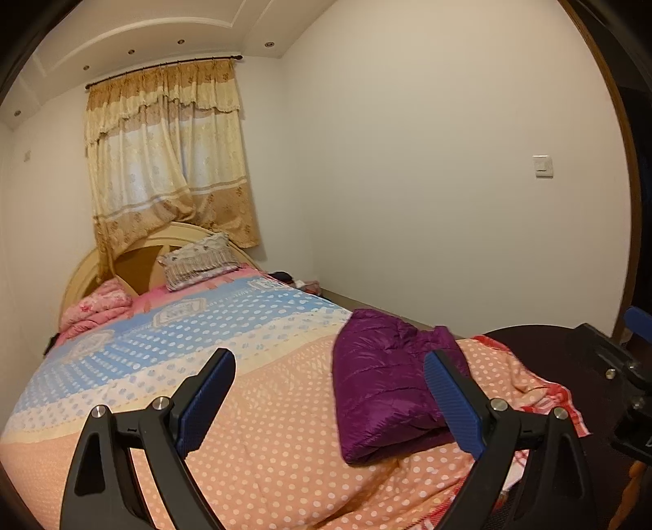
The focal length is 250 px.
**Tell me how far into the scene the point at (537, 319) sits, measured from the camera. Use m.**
0.826m

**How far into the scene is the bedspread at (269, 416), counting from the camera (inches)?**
15.8in

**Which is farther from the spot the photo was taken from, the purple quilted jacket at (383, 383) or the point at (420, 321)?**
The point at (420, 321)

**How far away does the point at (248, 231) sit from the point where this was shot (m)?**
1.980m

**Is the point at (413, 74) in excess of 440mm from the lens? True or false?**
True

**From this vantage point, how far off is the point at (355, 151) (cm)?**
150.3cm

